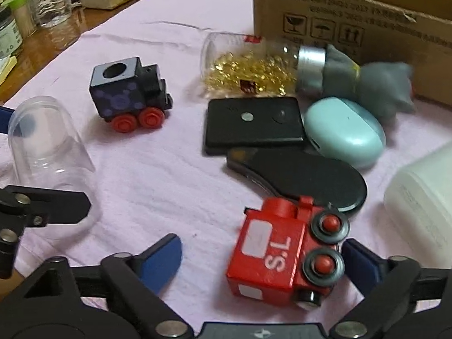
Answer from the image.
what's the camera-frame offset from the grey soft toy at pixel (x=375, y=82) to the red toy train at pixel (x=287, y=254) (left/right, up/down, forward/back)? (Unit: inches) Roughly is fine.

3 inches to the left, 4 inches down and 3 inches back.

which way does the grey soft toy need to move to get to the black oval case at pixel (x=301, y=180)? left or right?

Left.

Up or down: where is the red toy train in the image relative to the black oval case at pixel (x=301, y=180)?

Down.

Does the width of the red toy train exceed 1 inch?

Yes.

